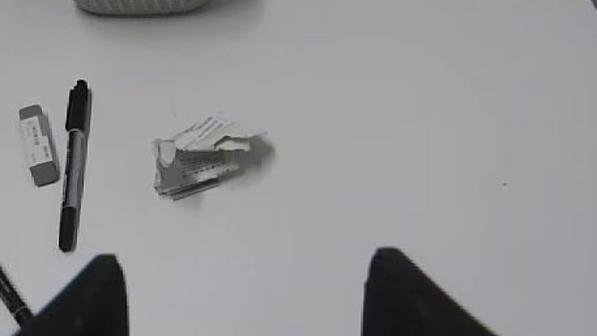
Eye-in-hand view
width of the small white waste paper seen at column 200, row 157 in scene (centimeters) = 4.0
